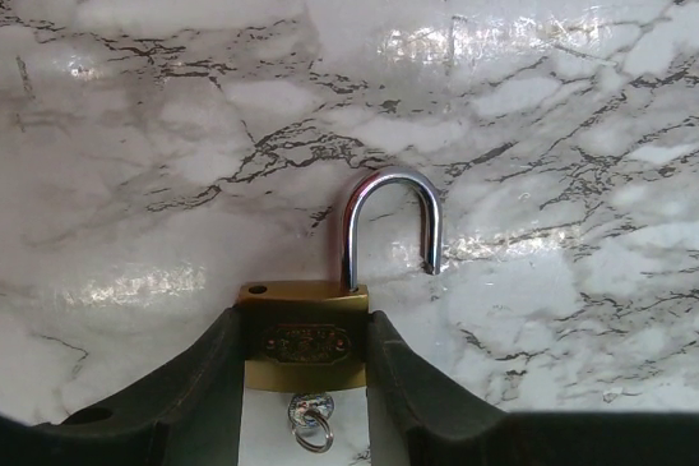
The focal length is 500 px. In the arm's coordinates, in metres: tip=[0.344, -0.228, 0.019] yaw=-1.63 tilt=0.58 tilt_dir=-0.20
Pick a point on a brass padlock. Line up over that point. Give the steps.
Brass padlock: pixel (305, 326)
Where the gripper would land: (308, 321)
Offset right in the picture ≈ -0.001 m
Offset up in the picture ≈ 0.002 m
Picture right, in the arm's axes = (cos(yaw), sin(yaw)) = (cos(-1.63), sin(-1.63)) = (-0.059, -0.998)
Picture up, in the arm's axes = (-sin(yaw), cos(yaw)) = (0.998, -0.059)
Move = offset right · picture right + offset up · picture up = -0.001 · (-0.059, -0.998) + 0.002 · (0.998, -0.059) = (0.002, 0.001) m
New position = tip + move = (0.344, -0.228) + (0.002, 0.001) = (0.346, -0.227) m
Distance to move = √(0.002² + 0.001²) = 0.002 m
Lined up already (within 0.02 m)? 0.002 < 0.02, so yes
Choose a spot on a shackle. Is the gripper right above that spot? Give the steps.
Shackle: pixel (390, 175)
Where the gripper would land: (308, 321)
Offset right in the picture ≈ 0.025 m
Offset up in the picture ≈ 0.043 m
Picture right, in the arm's axes = (cos(yaw), sin(yaw)) = (cos(-1.63), sin(-1.63)) = (-0.059, -0.998)
Picture up, in the arm's axes = (-sin(yaw), cos(yaw)) = (0.998, -0.059)
Move = offset right · picture right + offset up · picture up = 0.025 · (-0.059, -0.998) + 0.043 · (0.998, -0.059) = (0.041, -0.027) m
New position = tip + move = (0.344, -0.228) + (0.041, -0.027) = (0.385, -0.255) m
Distance to move = √(0.041² + (-0.027)²) = 0.049 m
Lined up (within 0.02 m)? 0.049 ≥ 0.02, so no
